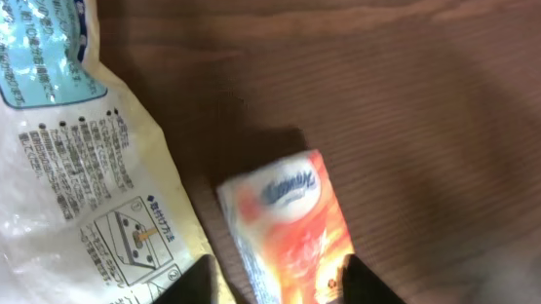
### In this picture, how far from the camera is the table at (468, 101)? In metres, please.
0.220 m

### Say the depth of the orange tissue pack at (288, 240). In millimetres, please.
135 mm

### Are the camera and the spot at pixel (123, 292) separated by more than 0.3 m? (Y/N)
N

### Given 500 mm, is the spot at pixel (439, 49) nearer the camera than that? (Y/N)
Y

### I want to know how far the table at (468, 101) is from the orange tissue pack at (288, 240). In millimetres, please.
173 mm

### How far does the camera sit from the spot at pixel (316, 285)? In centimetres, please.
13.8 cm

